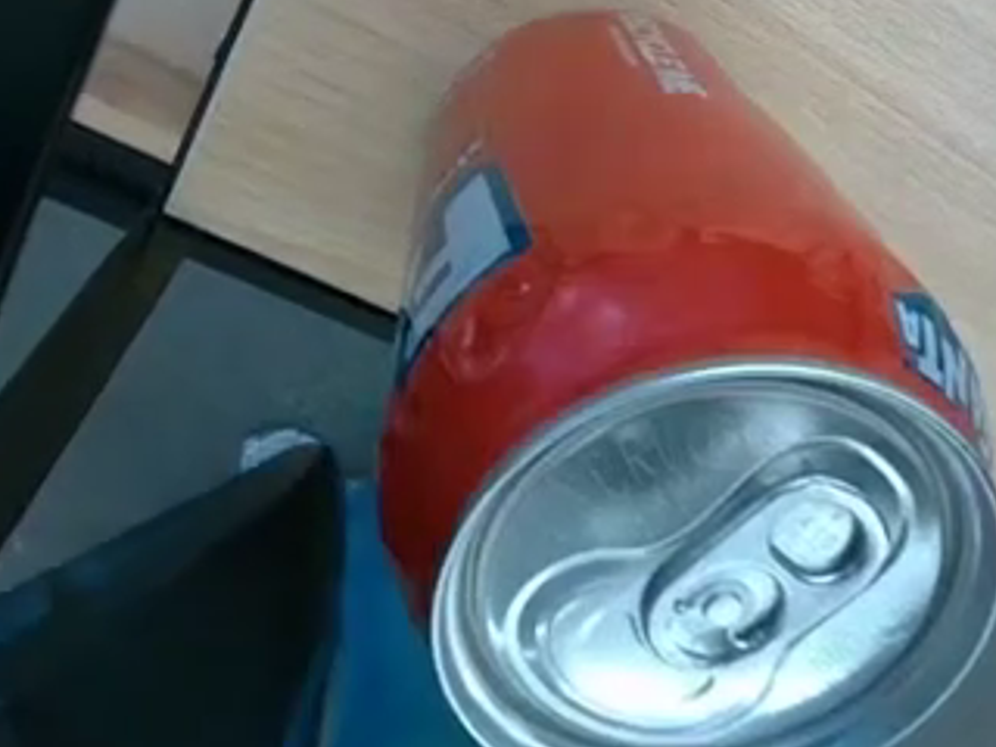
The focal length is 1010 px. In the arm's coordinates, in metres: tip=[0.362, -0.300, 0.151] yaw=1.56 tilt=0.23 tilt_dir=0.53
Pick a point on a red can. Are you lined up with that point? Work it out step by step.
Red can: pixel (655, 431)
Where the gripper would land: (709, 489)
Gap right in the image ≈ -0.008 m
Gap up in the image ≈ 0.019 m
Image right, in the arm's axes = (cos(yaw), sin(yaw)) = (cos(1.56), sin(1.56)) = (0.011, 1.000)
Image up, in the arm's axes = (-sin(yaw), cos(yaw)) = (-1.000, 0.011)
Move = gap right · image right + gap up · image up = -0.008 · (0.011, 1.000) + 0.019 · (-1.000, 0.011) = (-0.019, -0.008) m
New position = tip + move = (0.362, -0.300) + (-0.019, -0.008) = (0.343, -0.308) m
Distance to move = √((-0.019)² + (-0.008)²) = 0.021 m
Lined up (within 0.02 m)? 0.021 ≥ 0.02, so no
